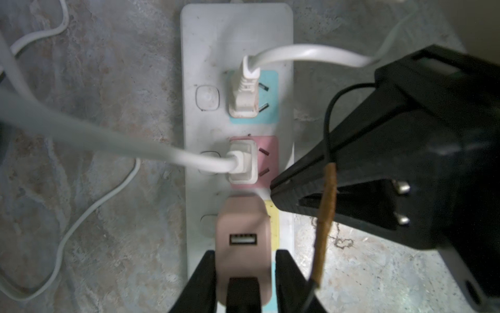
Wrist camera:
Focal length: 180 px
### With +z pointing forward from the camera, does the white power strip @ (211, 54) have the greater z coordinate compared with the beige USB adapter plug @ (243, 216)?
yes

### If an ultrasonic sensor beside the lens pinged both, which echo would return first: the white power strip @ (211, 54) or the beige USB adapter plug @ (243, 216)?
the beige USB adapter plug

